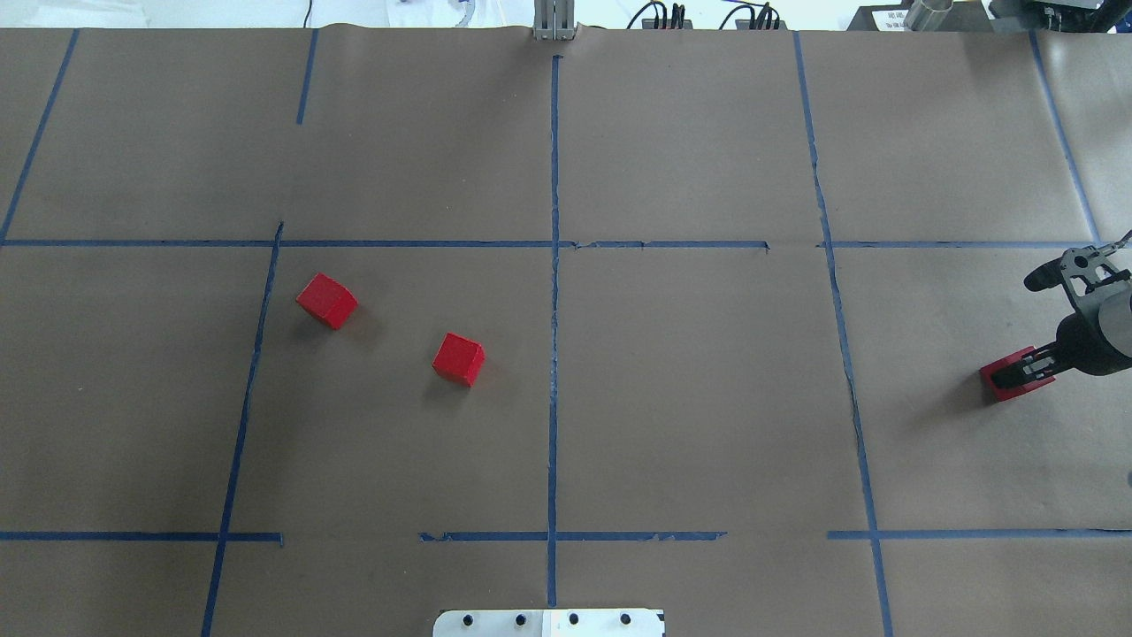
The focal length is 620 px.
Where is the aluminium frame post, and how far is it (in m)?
(554, 20), 0.991 m
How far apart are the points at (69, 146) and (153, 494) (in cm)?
57.2
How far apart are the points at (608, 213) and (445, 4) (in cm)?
61.0
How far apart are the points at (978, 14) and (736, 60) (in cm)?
48.9
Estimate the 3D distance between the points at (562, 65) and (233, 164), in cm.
53.7
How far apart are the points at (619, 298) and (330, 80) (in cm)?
58.6
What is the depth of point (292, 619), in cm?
71.9
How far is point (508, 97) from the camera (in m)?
0.990
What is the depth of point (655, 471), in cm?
78.8
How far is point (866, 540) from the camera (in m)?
0.760
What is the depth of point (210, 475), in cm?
77.7
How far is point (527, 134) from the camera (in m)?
0.969
